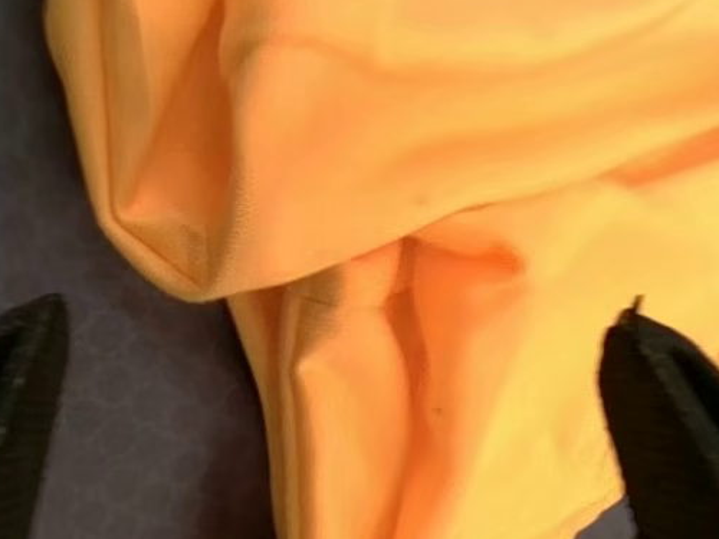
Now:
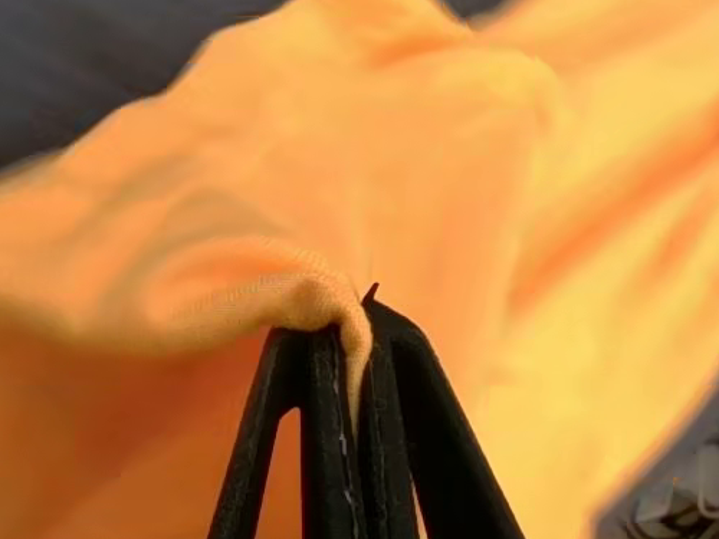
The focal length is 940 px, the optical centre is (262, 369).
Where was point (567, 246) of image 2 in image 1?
out of view
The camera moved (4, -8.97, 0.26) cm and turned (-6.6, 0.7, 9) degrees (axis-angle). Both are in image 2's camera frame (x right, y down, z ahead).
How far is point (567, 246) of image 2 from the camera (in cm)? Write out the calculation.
Match in image 1: out of view, so can't triangulate
Estimated depth ≈ 26.6 cm
